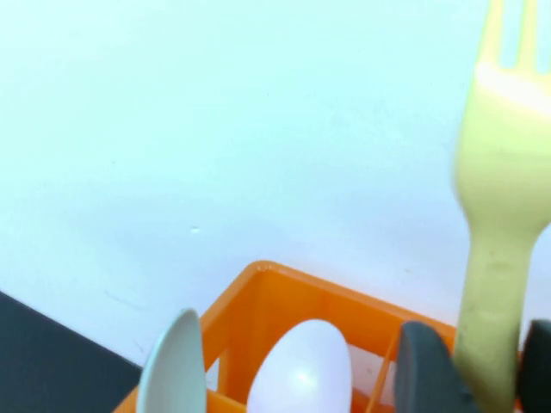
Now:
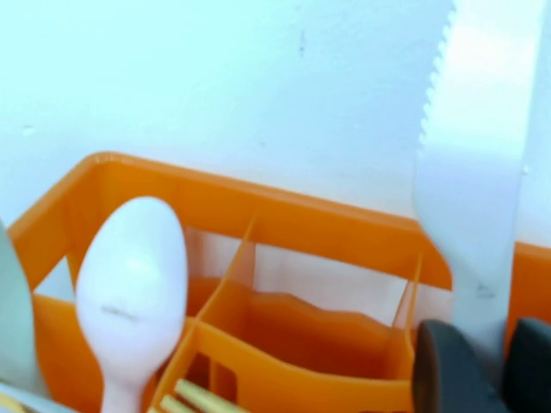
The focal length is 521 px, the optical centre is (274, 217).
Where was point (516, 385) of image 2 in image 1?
on the gripper
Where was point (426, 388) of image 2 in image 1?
on the gripper
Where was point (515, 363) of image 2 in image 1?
on the gripper
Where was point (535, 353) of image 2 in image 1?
on the gripper
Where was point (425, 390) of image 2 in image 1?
on the gripper
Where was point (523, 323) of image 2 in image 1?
on the gripper
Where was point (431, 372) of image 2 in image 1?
on the gripper
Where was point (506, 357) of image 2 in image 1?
on the gripper
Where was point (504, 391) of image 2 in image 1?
on the gripper
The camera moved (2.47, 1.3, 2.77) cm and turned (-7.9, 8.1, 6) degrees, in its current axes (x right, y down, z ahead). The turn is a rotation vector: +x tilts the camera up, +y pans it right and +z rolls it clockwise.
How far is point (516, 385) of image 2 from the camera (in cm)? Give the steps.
Same point in image 1: it moves with the camera, so can't triangulate
Depth ≈ 11.3 cm
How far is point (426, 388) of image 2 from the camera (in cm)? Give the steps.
Same point in image 1: it moves with the camera, so can't triangulate
Depth ≈ 10.2 cm
